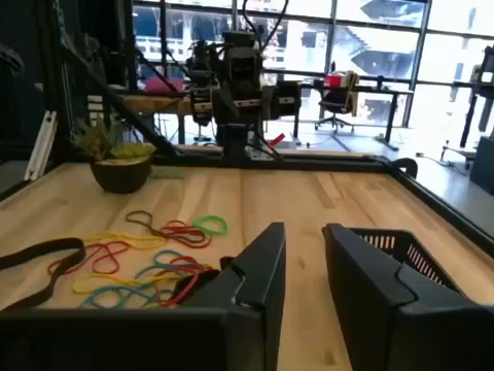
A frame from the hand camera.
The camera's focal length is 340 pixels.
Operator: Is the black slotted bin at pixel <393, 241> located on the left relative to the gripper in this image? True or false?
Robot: False.
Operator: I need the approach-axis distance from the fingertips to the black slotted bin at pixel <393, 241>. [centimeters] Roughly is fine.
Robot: 26cm more.
